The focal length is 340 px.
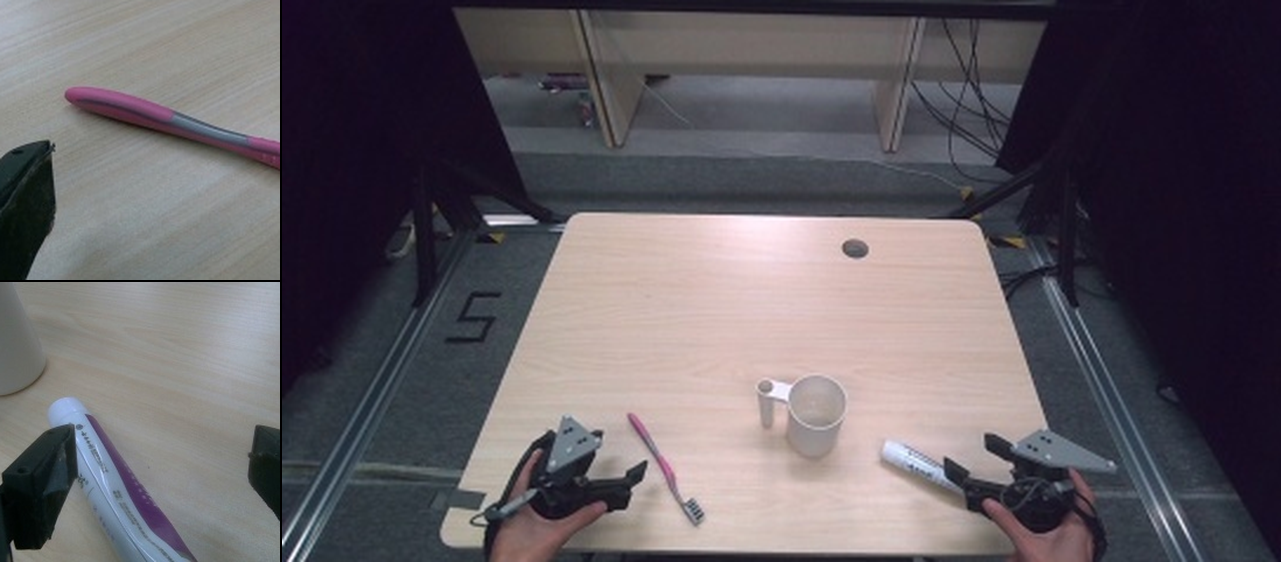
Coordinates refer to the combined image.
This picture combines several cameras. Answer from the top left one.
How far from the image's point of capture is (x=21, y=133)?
14.5 cm

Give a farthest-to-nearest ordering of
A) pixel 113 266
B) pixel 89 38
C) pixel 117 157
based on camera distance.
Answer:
1. pixel 89 38
2. pixel 117 157
3. pixel 113 266

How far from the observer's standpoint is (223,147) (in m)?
0.137

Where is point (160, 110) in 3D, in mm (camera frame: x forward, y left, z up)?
(140, -8, 12)

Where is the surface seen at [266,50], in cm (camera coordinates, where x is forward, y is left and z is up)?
(16.8, -6.3, 4.5)

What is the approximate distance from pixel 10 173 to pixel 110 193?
5.8 centimetres

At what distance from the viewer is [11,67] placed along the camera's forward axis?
16.5 centimetres

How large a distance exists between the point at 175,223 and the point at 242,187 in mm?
30

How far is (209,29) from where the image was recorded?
17.6 cm

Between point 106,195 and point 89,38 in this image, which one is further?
point 89,38

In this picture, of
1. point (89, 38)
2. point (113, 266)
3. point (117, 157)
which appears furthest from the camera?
point (89, 38)

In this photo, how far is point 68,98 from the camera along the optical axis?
147 mm

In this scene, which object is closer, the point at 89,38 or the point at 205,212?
the point at 205,212

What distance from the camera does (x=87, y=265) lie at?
11.8 centimetres

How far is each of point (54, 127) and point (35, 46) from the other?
52 mm

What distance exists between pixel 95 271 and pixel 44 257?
0.061ft

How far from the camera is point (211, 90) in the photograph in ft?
0.510

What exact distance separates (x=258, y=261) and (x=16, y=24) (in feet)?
0.528

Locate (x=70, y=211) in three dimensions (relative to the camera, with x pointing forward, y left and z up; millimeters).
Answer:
(128, 26, -26)

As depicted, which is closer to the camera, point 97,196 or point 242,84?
point 97,196

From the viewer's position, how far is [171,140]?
0.142 meters

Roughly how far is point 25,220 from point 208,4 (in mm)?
157

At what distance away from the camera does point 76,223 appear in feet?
0.411
